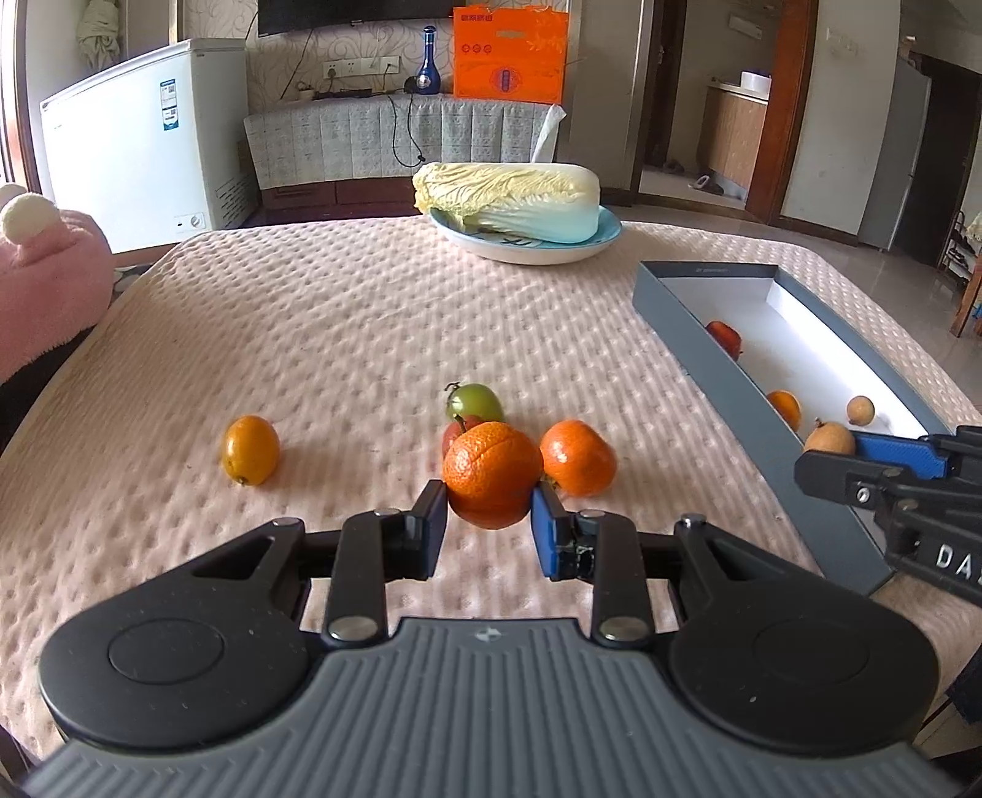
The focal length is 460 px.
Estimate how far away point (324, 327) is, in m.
0.334
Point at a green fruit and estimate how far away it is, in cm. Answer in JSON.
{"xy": [468, 400], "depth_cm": 24.6}
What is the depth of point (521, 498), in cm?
14.6
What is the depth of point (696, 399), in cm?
28.9
